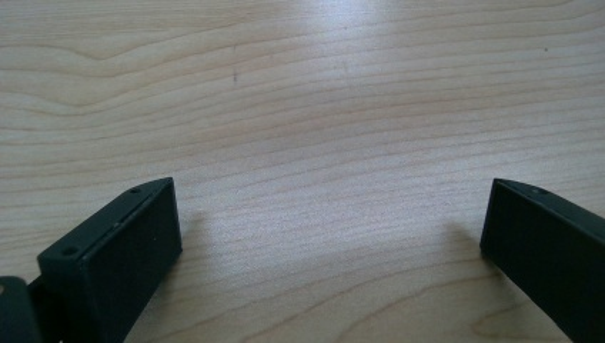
(1) What's the distance between the surface at (425, 16) and the surface at (441, 279)?
Solution: 12 cm.
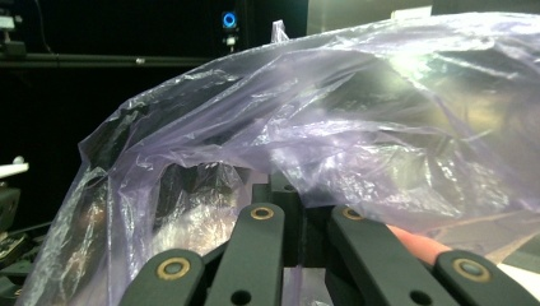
(2) What's the distance between the surface at (37, 32) and the surface at (126, 28)?
Solution: 29 cm.
